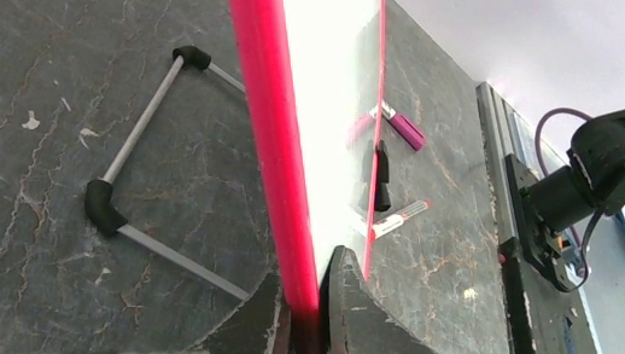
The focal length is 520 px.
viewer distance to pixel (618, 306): 65.5 centimeters
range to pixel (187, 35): 35.2 centimeters
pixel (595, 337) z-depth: 53.3 centimeters
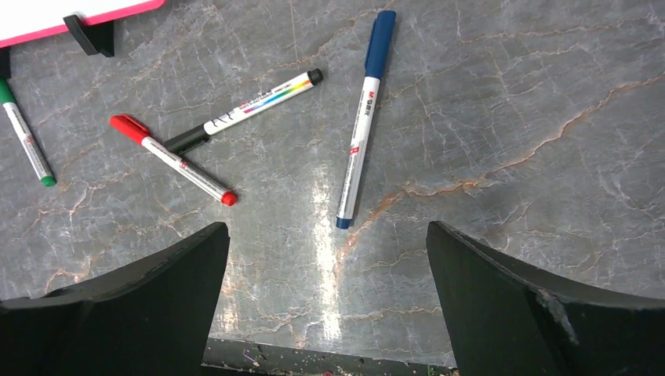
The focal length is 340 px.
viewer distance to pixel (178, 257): 10.2 centimeters
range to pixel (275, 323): 25.8 centimeters
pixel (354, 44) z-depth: 22.7 centimeters
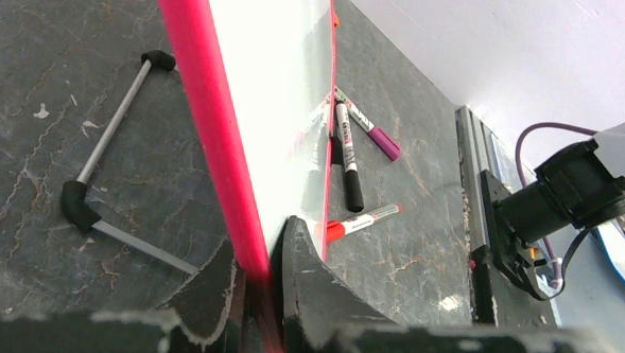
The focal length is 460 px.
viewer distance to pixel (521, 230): 57.7 centimeters
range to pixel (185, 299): 8.3 centimeters
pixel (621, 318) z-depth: 73.6 centimeters
